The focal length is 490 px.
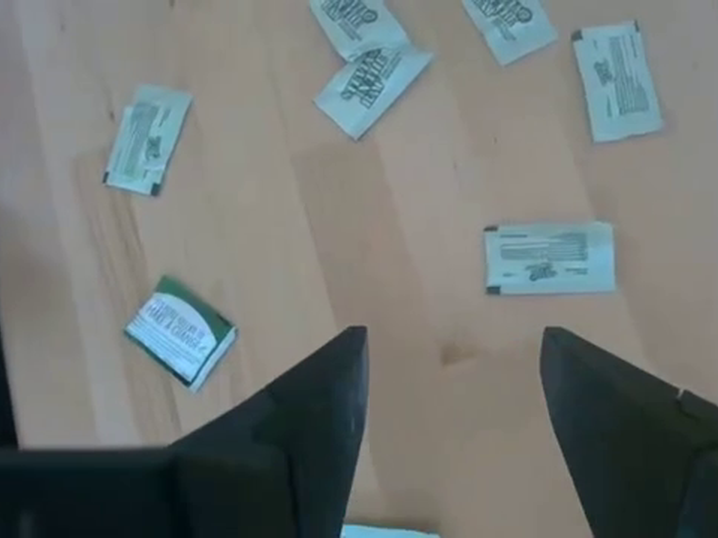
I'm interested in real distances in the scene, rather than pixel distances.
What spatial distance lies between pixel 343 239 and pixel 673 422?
0.208m

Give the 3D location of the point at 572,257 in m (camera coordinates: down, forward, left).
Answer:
(-0.006, 0.231, -0.105)

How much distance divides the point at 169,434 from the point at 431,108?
221 millimetres

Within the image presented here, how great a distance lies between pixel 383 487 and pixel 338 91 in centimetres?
20.7

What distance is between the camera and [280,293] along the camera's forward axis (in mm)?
263

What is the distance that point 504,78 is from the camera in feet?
0.819

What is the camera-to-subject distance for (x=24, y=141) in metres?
0.305

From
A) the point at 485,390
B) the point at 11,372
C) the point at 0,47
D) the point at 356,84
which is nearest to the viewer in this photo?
the point at 485,390

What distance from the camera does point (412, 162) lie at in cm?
25.5

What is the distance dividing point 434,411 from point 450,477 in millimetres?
32

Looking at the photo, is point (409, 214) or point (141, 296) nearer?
point (409, 214)

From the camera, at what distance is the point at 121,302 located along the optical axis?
28.1 centimetres

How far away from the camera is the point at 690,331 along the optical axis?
21.9 centimetres

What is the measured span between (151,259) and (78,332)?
5.8 cm

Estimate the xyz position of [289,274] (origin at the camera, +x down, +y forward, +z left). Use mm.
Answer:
(3, 263, 36)

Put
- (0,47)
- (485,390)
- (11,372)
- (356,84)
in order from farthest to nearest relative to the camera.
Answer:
(0,47) > (11,372) > (356,84) > (485,390)

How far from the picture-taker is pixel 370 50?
259 mm

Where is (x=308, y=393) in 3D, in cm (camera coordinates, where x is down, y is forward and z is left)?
(1.7, 6.8, 0.7)

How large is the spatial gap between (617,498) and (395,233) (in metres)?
0.192

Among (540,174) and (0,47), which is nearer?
(540,174)

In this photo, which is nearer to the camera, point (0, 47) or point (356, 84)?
point (356, 84)

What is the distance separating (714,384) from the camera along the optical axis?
21.5 cm

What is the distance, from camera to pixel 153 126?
28.7 centimetres
